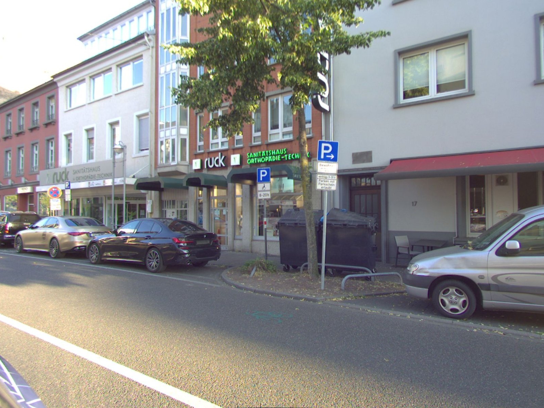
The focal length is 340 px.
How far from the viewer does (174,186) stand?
14.1m

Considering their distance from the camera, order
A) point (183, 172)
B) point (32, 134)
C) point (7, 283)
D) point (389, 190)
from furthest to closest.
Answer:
point (32, 134), point (183, 172), point (389, 190), point (7, 283)

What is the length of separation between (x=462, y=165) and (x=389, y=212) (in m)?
2.85

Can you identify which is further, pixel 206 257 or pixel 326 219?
pixel 206 257

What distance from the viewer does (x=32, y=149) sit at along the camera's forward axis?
23866mm

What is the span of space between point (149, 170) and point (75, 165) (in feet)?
23.8

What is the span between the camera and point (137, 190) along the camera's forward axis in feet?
52.8

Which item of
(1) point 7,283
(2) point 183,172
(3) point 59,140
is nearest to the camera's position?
(1) point 7,283

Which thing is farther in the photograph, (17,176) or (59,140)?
(17,176)

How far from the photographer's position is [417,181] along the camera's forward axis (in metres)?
9.62

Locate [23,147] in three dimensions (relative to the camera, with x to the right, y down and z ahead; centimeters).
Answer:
(-1783, -395, 2453)

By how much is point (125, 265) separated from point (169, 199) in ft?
18.3

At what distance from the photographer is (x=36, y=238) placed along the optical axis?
13.0 metres

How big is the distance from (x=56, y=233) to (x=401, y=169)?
37.8ft

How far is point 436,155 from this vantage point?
363 inches

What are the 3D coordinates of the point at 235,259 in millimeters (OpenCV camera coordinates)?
(-1217, 1843, 11483)

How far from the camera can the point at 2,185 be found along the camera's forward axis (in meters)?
26.6

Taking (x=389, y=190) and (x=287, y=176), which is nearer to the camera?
(x=389, y=190)

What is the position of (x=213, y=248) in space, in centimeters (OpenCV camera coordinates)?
(-161, 119, 927)

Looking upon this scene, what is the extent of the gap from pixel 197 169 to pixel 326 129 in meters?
5.87

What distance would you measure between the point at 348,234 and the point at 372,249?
143 centimetres

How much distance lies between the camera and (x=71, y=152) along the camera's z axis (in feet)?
67.5

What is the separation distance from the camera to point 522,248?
4486 millimetres
